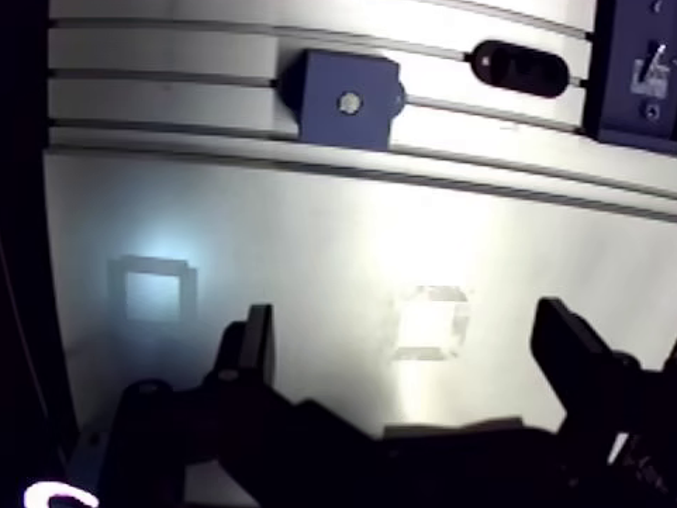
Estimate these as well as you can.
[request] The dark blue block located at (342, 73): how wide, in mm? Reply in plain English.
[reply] The breadth of the dark blue block located at (342, 73) is about 79 mm.
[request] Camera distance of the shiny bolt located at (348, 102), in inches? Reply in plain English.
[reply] The shiny bolt located at (348, 102) appears at a camera distance of 16.8 in.
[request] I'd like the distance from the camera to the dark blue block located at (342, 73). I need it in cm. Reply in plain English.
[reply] The depth of the dark blue block located at (342, 73) is 41.2 cm.
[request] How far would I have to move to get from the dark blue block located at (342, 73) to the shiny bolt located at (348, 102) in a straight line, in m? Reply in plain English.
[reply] The distance of the dark blue block located at (342, 73) from the shiny bolt located at (348, 102) is about 0.025 m.
